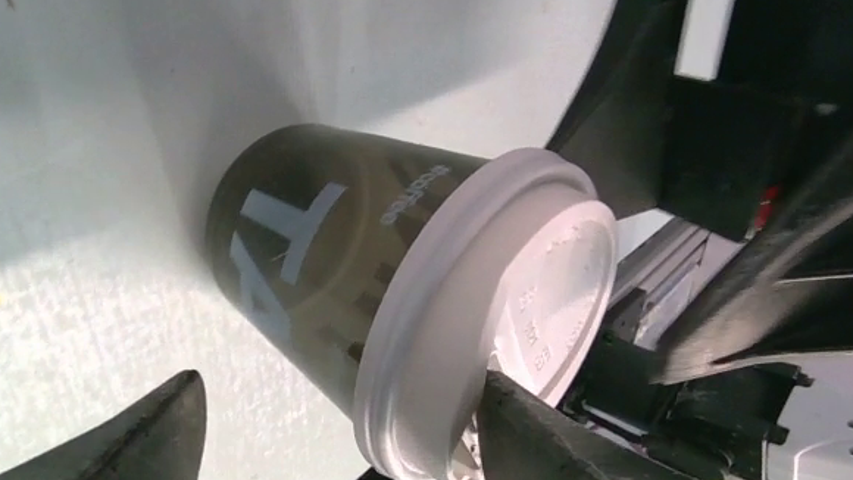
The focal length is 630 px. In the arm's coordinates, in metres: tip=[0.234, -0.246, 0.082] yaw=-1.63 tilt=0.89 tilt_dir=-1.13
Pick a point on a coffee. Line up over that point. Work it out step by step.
Coffee: at (308, 239)
Where the gripper would land: (339, 382)
Gap right in the image: about 0.012 m, ignoring height (the point only appears left of the landing spot because of the viewpoint)
Gap up in the image: about 0.026 m
Image right, in the arm's axes = (cos(yaw), sin(yaw)) = (cos(-1.63), sin(-1.63)) = (-0.059, -0.998)
Image up, in the arm's axes = (-sin(yaw), cos(yaw)) = (0.998, -0.059)
Move = gap right * image right + gap up * image up = 0.012 * (-0.059, -0.998) + 0.026 * (0.998, -0.059) = (0.025, -0.014) m
Goal = tip + move = (0.234, -0.246) + (0.025, -0.014) = (0.259, -0.260) m
Distance to move = sqrt(0.025^2 + (-0.014)^2) = 0.029 m
Lined up already (within 0.02 m)? 0.029 >= 0.02, so no
